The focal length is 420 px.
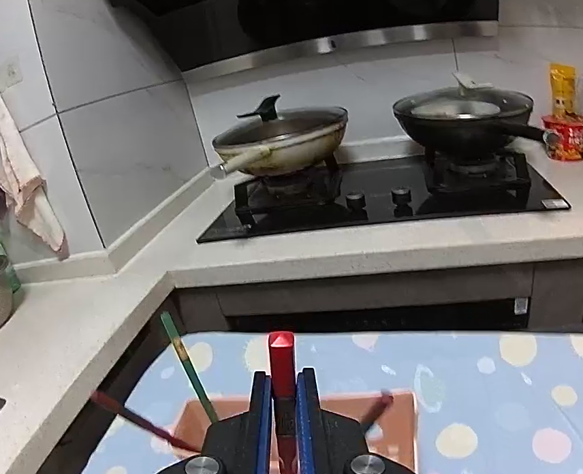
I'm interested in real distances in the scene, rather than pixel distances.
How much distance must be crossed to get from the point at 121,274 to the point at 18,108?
43.0cm

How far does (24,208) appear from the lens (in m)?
0.783

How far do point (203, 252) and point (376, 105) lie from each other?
66.6 centimetres

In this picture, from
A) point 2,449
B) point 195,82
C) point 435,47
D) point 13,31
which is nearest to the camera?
point 2,449

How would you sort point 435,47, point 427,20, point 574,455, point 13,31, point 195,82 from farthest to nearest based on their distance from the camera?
point 195,82
point 435,47
point 427,20
point 13,31
point 574,455

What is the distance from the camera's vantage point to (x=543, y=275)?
650 mm

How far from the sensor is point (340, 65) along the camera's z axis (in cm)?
112.9

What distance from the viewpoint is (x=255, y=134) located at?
0.909m

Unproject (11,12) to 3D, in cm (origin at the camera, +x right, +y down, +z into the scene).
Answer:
(-55.9, -47.7, 63.1)

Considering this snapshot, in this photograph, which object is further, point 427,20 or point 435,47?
point 435,47

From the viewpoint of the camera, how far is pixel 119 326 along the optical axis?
2.100 ft

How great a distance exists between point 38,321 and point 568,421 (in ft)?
2.918

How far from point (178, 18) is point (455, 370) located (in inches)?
40.65

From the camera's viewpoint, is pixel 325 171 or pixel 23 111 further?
pixel 325 171

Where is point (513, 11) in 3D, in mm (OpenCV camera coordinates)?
(612, -647, 939)

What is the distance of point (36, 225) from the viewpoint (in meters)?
0.813

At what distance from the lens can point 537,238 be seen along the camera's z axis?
615mm

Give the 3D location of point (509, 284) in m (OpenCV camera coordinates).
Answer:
(0.384, 0.075, 0.672)

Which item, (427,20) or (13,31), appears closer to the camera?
(13,31)

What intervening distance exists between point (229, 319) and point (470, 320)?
47.1 centimetres

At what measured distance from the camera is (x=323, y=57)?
1128mm

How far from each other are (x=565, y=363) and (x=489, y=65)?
0.898 meters

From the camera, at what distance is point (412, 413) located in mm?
289
